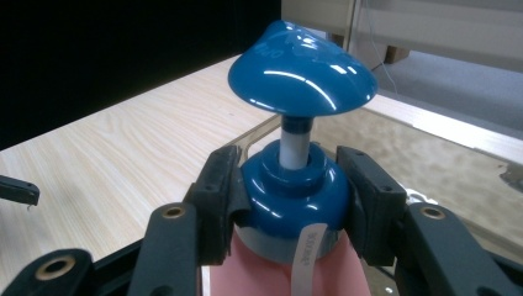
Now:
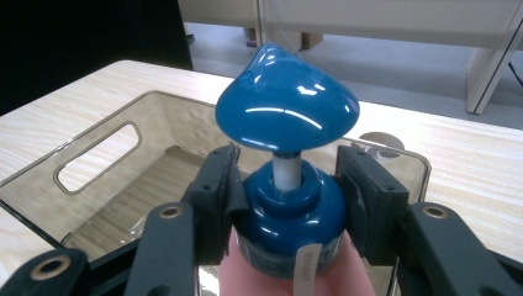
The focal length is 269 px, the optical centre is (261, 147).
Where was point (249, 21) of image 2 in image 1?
[340, 28]
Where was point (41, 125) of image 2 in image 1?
[190, 101]
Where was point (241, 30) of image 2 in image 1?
[324, 34]
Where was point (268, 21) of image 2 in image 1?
[359, 31]
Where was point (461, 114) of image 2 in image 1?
out of view
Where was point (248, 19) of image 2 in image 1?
[339, 26]
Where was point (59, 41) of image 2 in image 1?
[176, 26]
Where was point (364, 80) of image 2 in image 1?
[450, 106]
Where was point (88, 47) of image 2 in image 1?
[195, 34]
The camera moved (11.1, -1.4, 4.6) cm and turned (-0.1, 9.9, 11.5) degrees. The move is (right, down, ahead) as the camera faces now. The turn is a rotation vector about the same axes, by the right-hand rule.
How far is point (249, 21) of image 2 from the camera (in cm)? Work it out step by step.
Same point in image 1: (340, 28)
Lens distortion: small
With the camera's turn undone = (340, 28) rotated by (0.1, -9.9, -11.5) degrees = (267, 22)
Disparity in x = 267 - 249 = 18 px
Pixels from centre = 267 - 261 = 6 px
Depth = (focal length × move right - pixels from centre × move ahead) / disparity = (269 × 11.1 - 6 × 4.6) / 18 = (2985.9 - 27.6) / 18 = 2958.3 / 18 = 164.4 cm
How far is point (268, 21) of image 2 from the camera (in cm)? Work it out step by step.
Same point in image 1: (359, 31)
Lens distortion: small
With the camera's turn undone = (359, 31) rotated by (0.1, -9.9, -11.5) degrees = (286, 23)
Disparity in x = 286 - 268 = 18 px
Pixels from centre = 286 - 261 = 25 px
Depth = (focal length × move right - pixels from centre × move ahead) / disparity = (269 × 11.1 - 25 × 4.6) / 18 = (2985.9 - 115) / 18 = 2870.9 / 18 = 159.5 cm
